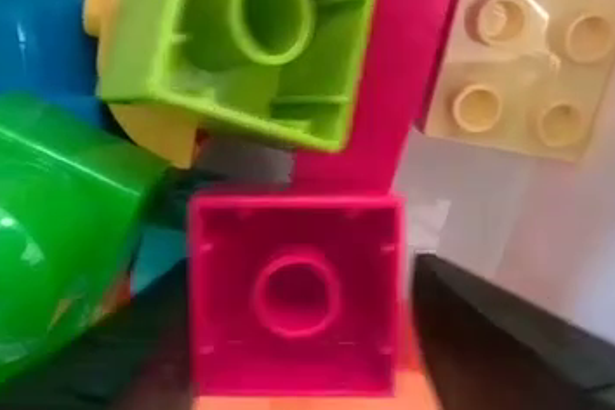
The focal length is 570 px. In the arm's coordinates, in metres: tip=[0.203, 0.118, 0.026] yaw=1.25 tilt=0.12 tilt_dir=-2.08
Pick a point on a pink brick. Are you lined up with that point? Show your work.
Pink brick: at (296, 296)
Where the gripper would land: (323, 289)
Gap right in the picture: about -0.003 m
Gap up in the picture: about 0.007 m
Picture right, in the arm's axes = (cos(yaw), sin(yaw)) = (cos(1.25), sin(1.25)) = (0.315, 0.949)
Picture up, in the arm's axes = (-sin(yaw), cos(yaw)) = (-0.949, 0.315)
Move = gap right * picture right + gap up * picture up = -0.003 * (0.315, 0.949) + 0.007 * (-0.949, 0.315) = (-0.008, -0.001) m
Goal = tip + move = (0.203, 0.118) + (-0.008, -0.001) = (0.195, 0.117) m
Length of the move = sqrt((-0.008)^2 + (-0.001)^2) = 0.008 m
Lined up (within 0.02 m)? 0.008 < 0.02, so yes
